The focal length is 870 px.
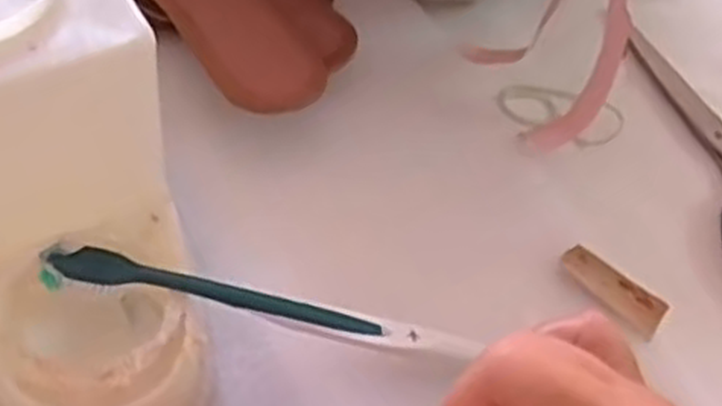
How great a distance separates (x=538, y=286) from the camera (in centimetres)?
37.9

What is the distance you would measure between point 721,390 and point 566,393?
156 millimetres

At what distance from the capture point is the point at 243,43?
400mm

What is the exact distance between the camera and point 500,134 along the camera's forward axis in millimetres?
434

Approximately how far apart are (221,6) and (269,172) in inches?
3.25

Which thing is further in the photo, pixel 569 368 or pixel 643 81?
pixel 643 81

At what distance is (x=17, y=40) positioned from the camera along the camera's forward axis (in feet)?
0.859

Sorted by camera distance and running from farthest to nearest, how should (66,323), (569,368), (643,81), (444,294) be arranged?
(643,81) → (444,294) → (66,323) → (569,368)

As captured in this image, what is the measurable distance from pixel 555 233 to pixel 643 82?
0.125 meters

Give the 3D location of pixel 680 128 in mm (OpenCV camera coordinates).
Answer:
(160, -37, 462)

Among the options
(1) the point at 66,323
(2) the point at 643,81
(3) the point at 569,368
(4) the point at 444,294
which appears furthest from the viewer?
(2) the point at 643,81

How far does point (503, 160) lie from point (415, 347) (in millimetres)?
133

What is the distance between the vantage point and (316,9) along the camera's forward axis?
430 millimetres

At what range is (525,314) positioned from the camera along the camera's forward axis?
36.7 cm

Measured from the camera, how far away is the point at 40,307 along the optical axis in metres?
0.292

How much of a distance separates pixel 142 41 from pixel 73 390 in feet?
0.372

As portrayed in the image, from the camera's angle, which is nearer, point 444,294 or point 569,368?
point 569,368

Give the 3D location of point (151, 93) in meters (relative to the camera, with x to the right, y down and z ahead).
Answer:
(-0.073, -0.038, 0.297)

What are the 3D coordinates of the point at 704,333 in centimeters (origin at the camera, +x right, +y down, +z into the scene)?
(14.6, 5.7, 38.5)

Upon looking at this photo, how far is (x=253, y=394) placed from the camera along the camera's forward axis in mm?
321

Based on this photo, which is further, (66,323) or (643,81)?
(643,81)

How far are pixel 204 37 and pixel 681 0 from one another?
0.279 m

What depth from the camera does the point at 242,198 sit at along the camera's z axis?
390 millimetres
